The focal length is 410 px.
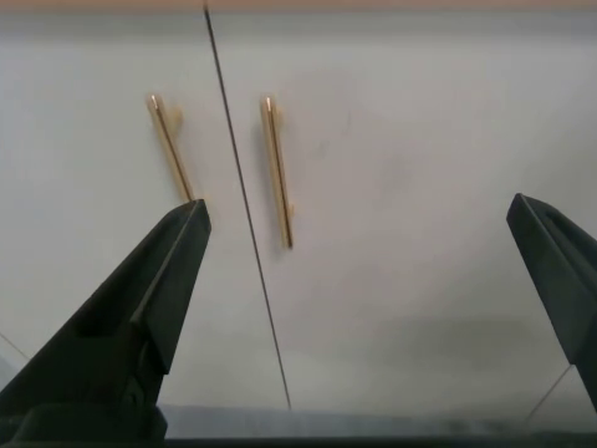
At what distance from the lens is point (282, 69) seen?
27.6 centimetres

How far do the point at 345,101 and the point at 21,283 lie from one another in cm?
44.8

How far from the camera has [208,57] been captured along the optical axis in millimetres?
277

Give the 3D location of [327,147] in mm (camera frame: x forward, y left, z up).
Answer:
(319, -24, 61)

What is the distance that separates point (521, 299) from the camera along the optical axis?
1.453ft

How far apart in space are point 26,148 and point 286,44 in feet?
0.785

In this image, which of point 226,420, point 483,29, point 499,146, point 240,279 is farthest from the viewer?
point 226,420

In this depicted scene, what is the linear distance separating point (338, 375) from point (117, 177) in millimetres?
448

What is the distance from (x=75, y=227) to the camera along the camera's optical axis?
41.9cm

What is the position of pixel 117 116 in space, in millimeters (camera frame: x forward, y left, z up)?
(319, 136, 82)

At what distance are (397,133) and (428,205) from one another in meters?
0.083

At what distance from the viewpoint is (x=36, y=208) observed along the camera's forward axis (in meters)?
0.404

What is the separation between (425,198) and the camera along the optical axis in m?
0.347

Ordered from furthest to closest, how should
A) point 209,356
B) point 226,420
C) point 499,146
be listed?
point 226,420
point 209,356
point 499,146

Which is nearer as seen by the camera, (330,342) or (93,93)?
(93,93)

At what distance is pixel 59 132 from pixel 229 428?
2.412 ft

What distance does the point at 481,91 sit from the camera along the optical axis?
0.272 m

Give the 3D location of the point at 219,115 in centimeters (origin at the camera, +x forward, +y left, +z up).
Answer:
(30.8, 5.8, 8.2)

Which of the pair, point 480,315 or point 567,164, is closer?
point 567,164

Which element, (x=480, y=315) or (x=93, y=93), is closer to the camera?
(x=93, y=93)

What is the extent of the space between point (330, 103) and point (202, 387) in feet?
1.909

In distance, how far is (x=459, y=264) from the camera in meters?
0.408

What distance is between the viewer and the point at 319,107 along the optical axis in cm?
29.4
